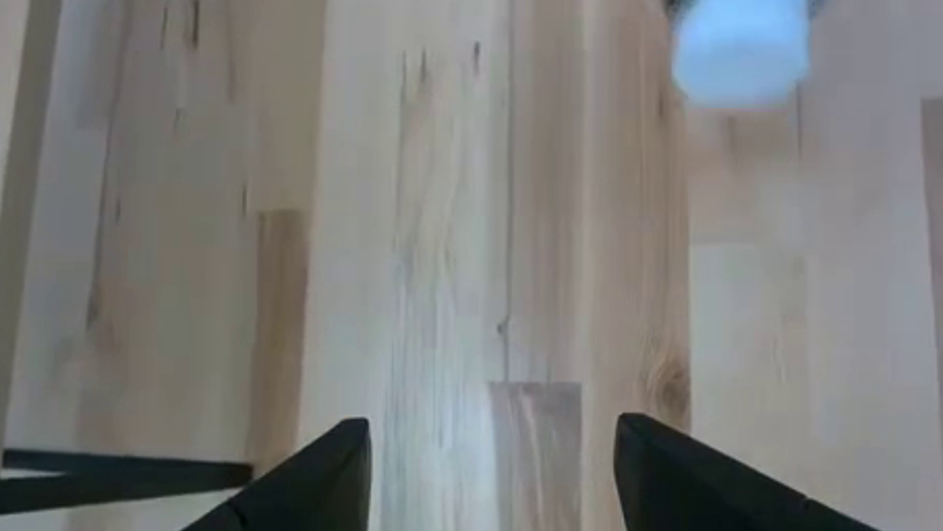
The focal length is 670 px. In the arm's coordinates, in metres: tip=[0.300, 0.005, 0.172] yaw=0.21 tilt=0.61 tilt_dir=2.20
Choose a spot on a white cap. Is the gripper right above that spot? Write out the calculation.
White cap: at (743, 19)
Where the gripper would land: (573, 460)
Offset right in the image ≈ 0.062 m
Offset up in the image ≈ 0.129 m
Image right, in the arm's axes = (cos(yaw), sin(yaw)) = (cos(0.21), sin(0.21)) = (0.978, 0.208)
Image up, in the arm's axes = (-sin(yaw), cos(yaw)) = (-0.208, 0.978)
Move = offset right × image right + offset up × image up = 0.062 × (0.978, 0.208) + 0.129 × (-0.208, 0.978) = (0.034, 0.139) m
Target = tip + move = (0.300, 0.005) + (0.034, 0.139) = (0.334, 0.144) m
Length of the move = √(0.034² + 0.139²) = 0.143 m
Lined up (within 0.02 m)? 0.143 ≥ 0.02, so no
